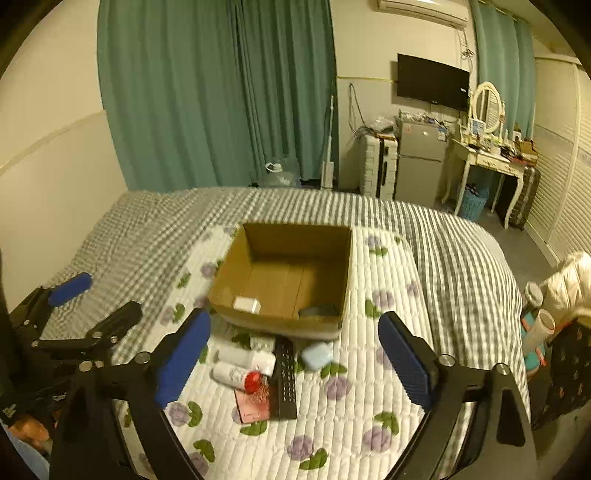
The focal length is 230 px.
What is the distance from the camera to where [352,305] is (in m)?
0.416

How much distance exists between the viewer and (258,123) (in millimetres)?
2075

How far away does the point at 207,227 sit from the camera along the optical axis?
0.610m

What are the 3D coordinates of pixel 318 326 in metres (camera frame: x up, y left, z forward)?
(-0.114, -0.033, 0.317)

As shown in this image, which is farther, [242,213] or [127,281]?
[242,213]

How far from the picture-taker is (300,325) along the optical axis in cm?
32.3

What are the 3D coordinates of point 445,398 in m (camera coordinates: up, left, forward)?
(-0.049, -0.049, 0.050)

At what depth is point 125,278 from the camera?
417 millimetres

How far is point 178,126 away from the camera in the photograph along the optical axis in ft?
3.870

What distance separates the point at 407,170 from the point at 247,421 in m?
1.940

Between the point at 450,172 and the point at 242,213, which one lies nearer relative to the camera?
the point at 242,213

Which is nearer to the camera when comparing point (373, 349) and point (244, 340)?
point (373, 349)

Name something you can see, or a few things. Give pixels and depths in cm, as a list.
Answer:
- pink card (253, 406): 29.5 cm
- light blue case (317, 355): 35.1 cm
- open cardboard box (229, 273): 41.2 cm
- grey striped cover (443, 236): 49.7 cm
- black remote (286, 377): 32.4 cm
- red cap (252, 380): 30.3 cm

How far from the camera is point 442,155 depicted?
149.6cm

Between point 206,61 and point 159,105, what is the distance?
2.091ft

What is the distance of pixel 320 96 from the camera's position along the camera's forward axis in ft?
5.990

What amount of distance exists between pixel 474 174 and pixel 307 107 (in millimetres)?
1769

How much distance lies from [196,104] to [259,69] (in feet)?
3.066
